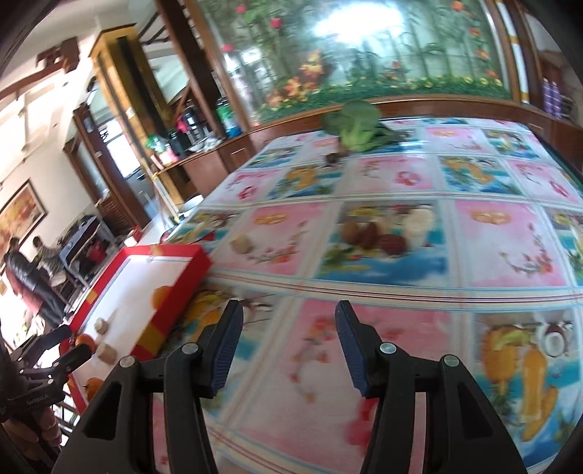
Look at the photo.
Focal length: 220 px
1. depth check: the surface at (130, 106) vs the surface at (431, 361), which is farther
The surface at (130, 106).
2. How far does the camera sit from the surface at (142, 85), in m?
1.33 meters.
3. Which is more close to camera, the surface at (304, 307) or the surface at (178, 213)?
The surface at (304, 307).
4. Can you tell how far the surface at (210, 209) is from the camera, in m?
0.40 meters.
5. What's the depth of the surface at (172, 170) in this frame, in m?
1.77 meters.
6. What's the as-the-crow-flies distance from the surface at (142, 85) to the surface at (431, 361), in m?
2.42 meters.
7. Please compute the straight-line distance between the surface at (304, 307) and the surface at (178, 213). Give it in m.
1.93 meters.
